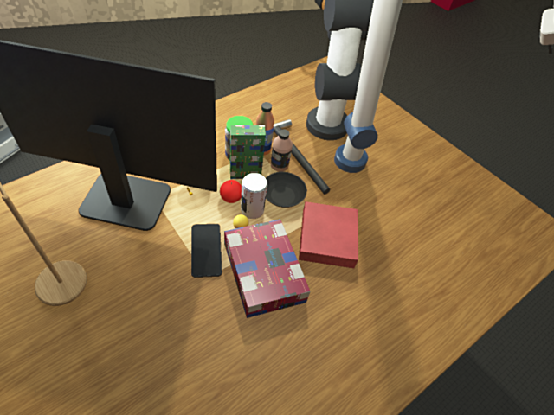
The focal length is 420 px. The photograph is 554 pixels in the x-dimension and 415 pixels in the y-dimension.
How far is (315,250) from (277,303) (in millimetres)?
178

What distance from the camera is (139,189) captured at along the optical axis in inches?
46.21

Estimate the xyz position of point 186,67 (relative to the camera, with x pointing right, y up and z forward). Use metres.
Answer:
(-0.596, 0.926, 2.722)

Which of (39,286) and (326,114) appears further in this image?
(326,114)

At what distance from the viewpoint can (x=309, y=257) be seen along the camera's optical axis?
1079mm

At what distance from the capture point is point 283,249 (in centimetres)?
103.8

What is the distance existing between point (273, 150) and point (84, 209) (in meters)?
0.557

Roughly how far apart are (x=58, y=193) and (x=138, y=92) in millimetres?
499

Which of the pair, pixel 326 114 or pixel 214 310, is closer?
pixel 214 310

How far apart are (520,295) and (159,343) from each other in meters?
0.902

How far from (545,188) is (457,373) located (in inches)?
49.38

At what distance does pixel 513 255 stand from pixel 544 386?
0.832 meters

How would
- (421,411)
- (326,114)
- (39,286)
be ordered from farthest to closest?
(421,411) → (326,114) → (39,286)

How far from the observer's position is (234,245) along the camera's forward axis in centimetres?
103.1

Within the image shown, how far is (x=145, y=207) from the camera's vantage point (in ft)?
3.730

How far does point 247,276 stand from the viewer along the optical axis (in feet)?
3.222

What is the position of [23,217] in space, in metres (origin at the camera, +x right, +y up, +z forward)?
(-0.684, -0.027, 1.090)

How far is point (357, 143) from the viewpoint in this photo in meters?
1.219

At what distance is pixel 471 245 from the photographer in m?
1.185

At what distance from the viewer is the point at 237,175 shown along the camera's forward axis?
4.055 feet

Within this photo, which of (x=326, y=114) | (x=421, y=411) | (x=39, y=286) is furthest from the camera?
(x=421, y=411)

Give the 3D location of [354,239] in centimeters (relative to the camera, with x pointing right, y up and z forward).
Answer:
(20.0, -8.4, 110.0)
